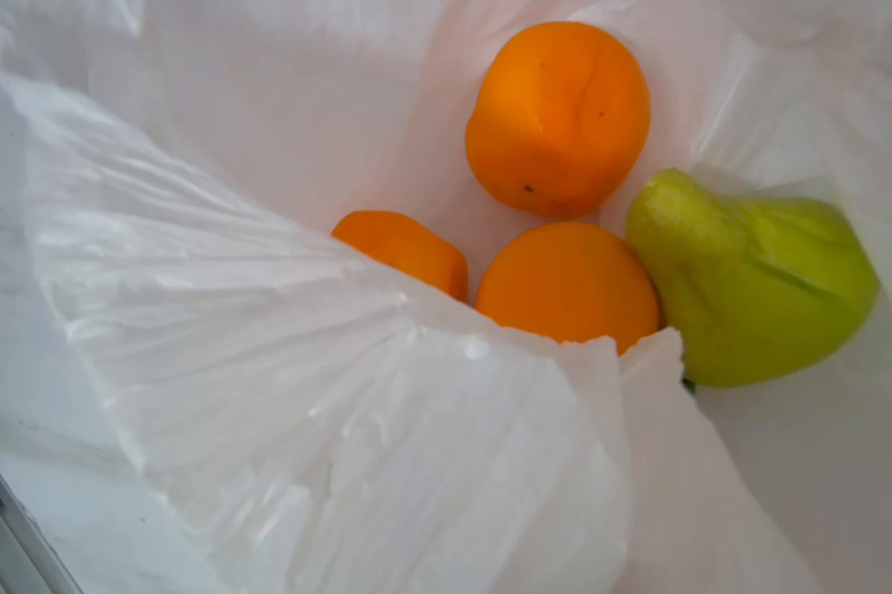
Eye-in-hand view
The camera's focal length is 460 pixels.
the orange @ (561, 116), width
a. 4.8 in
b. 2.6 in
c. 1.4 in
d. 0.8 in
b
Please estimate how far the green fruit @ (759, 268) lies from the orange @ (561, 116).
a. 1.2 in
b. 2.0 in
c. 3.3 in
c
